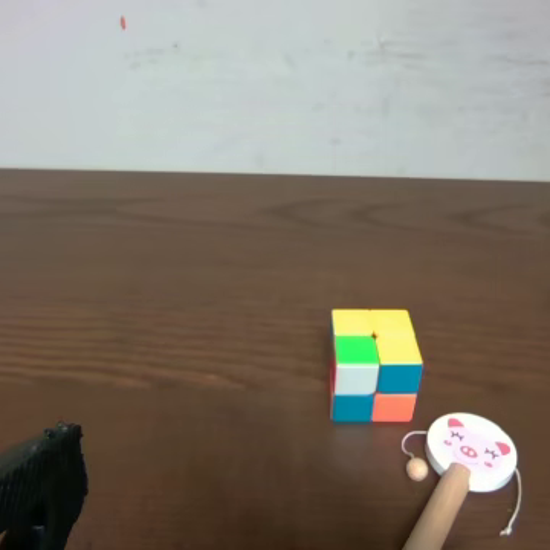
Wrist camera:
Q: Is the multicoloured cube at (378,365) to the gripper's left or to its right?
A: right
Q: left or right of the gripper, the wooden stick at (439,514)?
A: right
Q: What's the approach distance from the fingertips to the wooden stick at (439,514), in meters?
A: about 0.097 m
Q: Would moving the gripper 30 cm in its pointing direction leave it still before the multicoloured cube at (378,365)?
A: nope
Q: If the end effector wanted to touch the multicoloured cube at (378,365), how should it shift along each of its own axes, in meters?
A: right by 0.035 m, down by 0.096 m, forward by 0.157 m
